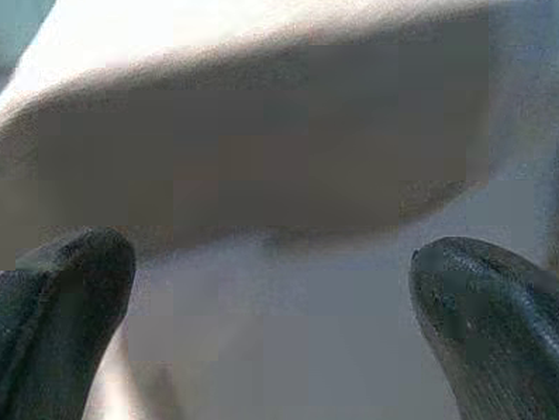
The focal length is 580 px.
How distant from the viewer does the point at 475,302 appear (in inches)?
3.35

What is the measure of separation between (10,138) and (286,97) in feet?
0.36

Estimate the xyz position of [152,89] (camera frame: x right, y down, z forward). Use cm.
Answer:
(-5.0, -4.8, 21.8)

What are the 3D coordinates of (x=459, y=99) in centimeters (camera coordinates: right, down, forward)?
(7.9, -4.9, 25.5)

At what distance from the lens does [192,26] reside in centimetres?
25.1

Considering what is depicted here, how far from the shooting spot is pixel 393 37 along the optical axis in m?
0.23

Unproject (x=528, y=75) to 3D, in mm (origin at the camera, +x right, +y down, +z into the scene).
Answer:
(109, -60, 258)

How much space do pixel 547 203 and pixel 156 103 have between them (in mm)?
216

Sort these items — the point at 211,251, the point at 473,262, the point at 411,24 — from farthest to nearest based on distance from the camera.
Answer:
the point at 211,251
the point at 411,24
the point at 473,262

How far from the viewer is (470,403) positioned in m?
0.09

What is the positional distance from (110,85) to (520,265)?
173mm

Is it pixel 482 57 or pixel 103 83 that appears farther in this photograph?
pixel 482 57

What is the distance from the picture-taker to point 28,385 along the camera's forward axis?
0.06 meters

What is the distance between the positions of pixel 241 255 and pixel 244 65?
0.334ft

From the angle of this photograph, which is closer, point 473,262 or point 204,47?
point 473,262

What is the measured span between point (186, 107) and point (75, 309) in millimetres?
157

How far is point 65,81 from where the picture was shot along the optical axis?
20.5 cm

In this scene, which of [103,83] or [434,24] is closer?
[103,83]

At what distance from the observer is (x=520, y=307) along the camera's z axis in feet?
0.25

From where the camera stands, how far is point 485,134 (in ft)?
0.88

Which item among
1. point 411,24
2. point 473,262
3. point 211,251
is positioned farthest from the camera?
point 211,251

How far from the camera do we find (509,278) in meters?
0.08

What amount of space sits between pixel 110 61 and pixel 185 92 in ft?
0.11
